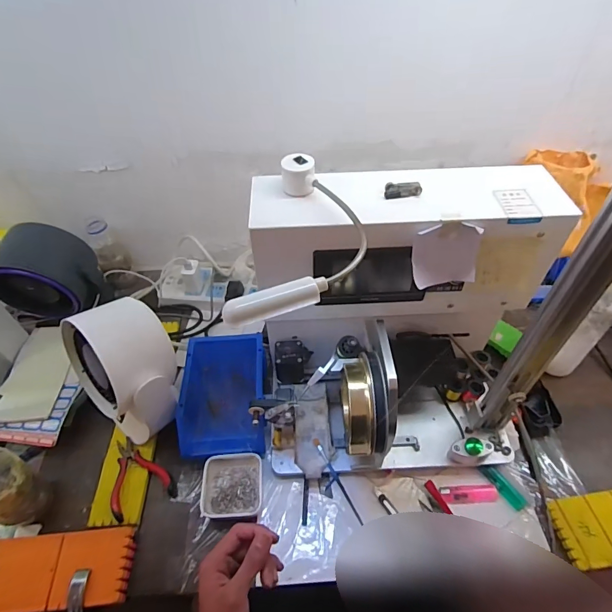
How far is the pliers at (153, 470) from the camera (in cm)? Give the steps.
Edges: (119, 442), (119, 524)
Physical size across the view: about 12.2 cm
Apparent size = 524 - 442 = 82 px
Focal length: about 400 px
Depth = focal length * physical size / apparent size = 400 * 12.2 / 82 = 59.5 cm
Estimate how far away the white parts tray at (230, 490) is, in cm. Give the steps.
Edges: (230, 454), (230, 519)
Physical size across the view: about 9.1 cm
Apparent size = 519 - 454 = 65 px
Depth = focal length * physical size / apparent size = 400 * 9.1 / 65 = 56.0 cm
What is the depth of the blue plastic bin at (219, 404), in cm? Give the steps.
Edges: (219, 336), (219, 454)
Physical size across the view: about 18.7 cm
Apparent size = 454 - 336 = 118 px
Depth = focal length * physical size / apparent size = 400 * 18.7 / 118 = 63.4 cm
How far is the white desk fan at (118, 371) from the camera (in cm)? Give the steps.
Edges: (93, 307), (156, 433)
Physical size across the view: about 20.9 cm
Apparent size = sqrt((156 - 93)^2 + (433 - 307)^2) = 141 px
Depth = focal length * physical size / apparent size = 400 * 20.9 / 141 = 59.3 cm
